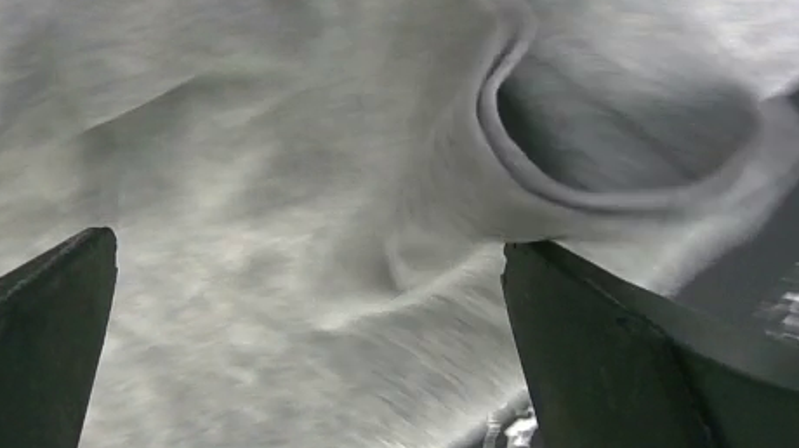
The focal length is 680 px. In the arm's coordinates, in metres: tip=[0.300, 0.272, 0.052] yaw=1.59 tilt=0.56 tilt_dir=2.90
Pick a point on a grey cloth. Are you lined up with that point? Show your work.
Grey cloth: at (330, 16)
Going straight down, the gripper lands at: (293, 213)
Error right in the image ≈ 0.009 m
Error up in the image ≈ 0.048 m
Image right, in the arm's axes = (cos(yaw), sin(yaw)) = (cos(1.59), sin(1.59)) = (-0.019, 1.000)
Image up, in the arm's axes = (-sin(yaw), cos(yaw)) = (-1.000, -0.019)
Move = error right × image right + error up × image up = 0.009 × (-0.019, 1.000) + 0.048 × (-1.000, -0.019) = (-0.048, 0.008) m
New position = tip + move = (0.300, 0.272) + (-0.048, 0.008) = (0.252, 0.280) m
Length of the move = √((-0.048)² + 0.008²) = 0.049 m
Lined up (within 0.02 m)? 0.049 ≥ 0.02, so no
